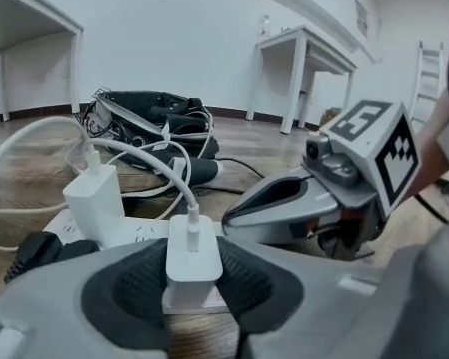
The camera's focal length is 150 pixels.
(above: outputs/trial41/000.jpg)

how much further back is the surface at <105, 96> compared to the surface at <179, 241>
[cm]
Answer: 28.0 cm.
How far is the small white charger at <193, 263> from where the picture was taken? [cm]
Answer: 8.4 cm.
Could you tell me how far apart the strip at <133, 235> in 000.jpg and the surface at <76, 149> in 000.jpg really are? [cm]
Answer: 37.9 cm.
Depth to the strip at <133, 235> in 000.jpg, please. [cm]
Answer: 13.3 cm.
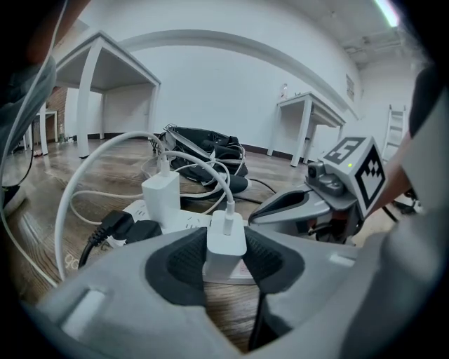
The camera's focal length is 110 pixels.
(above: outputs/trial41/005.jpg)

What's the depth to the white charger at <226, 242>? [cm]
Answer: 8.2 cm.
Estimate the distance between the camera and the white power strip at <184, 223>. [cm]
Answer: 14.3 cm.
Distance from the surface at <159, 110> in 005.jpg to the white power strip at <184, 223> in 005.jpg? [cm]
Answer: 149.5 cm.
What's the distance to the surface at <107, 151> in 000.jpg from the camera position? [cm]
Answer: 33.3 cm.
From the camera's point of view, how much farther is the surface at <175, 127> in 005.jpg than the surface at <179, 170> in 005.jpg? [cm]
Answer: 15.6 cm.
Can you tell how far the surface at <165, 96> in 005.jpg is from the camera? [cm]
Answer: 101.9 cm.
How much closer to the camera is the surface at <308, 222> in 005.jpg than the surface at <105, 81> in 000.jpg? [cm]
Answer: 73.3 cm.
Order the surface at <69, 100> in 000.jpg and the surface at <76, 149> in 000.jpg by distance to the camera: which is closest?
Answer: The surface at <76, 149> in 000.jpg.
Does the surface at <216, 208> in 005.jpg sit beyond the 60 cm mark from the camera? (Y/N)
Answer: N.
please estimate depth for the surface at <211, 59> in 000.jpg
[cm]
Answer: 107.8 cm.
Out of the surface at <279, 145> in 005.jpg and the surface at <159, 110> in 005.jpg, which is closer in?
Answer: The surface at <159, 110> in 005.jpg.
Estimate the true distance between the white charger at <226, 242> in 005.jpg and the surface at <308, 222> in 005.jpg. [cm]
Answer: 9.9 cm.
